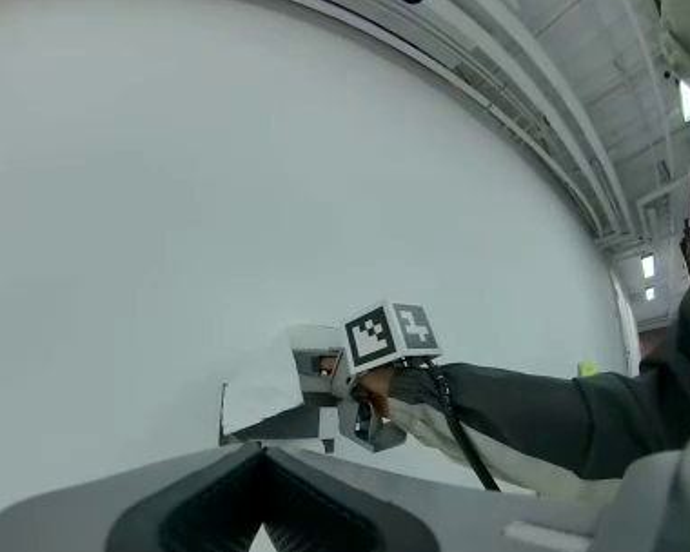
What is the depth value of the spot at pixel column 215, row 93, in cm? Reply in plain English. In this image, the depth of the spot at pixel column 215, row 93 is roughly 53.1 centimetres.
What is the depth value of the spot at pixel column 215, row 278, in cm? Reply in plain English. In this image, the depth of the spot at pixel column 215, row 278 is roughly 39.9 centimetres.
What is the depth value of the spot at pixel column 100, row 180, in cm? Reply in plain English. In this image, the depth of the spot at pixel column 100, row 180 is roughly 34.0 centimetres.
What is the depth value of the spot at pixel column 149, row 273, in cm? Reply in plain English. In this image, the depth of the spot at pixel column 149, row 273 is roughly 34.4 centimetres.
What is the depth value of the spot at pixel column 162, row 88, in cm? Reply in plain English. In this image, the depth of the spot at pixel column 162, row 88 is roughly 46.5 centimetres.
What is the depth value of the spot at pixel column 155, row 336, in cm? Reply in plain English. In this image, the depth of the spot at pixel column 155, row 336 is roughly 32.1 centimetres.
